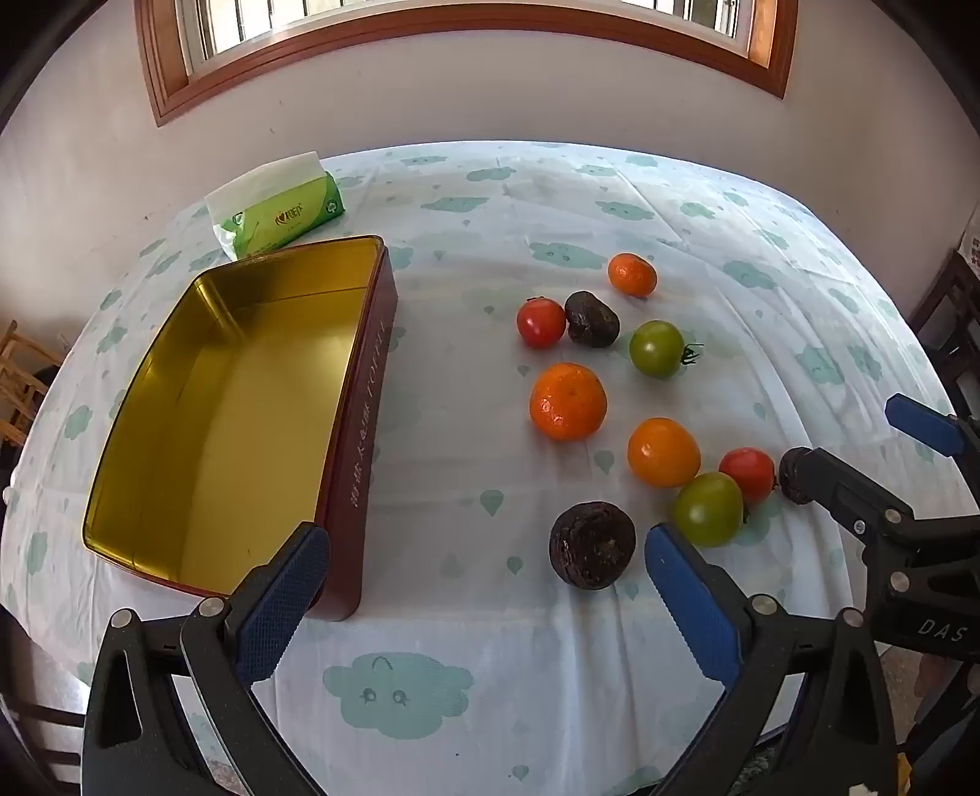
Q: Suppose the green tissue pack and the green tomato seen at column 705, row 512 swapped positions. From the camera's view, which side of the green tissue pack would the green tomato seen at column 705, row 512 sit on, right or left?
A: Left.
Q: Suppose a depth sensor's output is colored so far things are bright and near things are dark. Which of the dark brown fruit seen at column 593, row 537 or the green tissue pack shows up brighter?
A: The green tissue pack.
Q: Sweeping the gripper from the image's left edge toward its right edge, which object does it meet first, the green tissue pack or the red tomato seen at column 542, row 316?
A: The green tissue pack.
Q: After turning the printed photo 180 degrees, which side of the green tomato seen at column 705, row 512 is the red tomato seen at column 542, row 316 on, right or left?
A: Right.
Q: Would the dark brown fruit seen at column 593, row 537 need a longer hook than the green tissue pack to pull it in to the camera?
A: No.
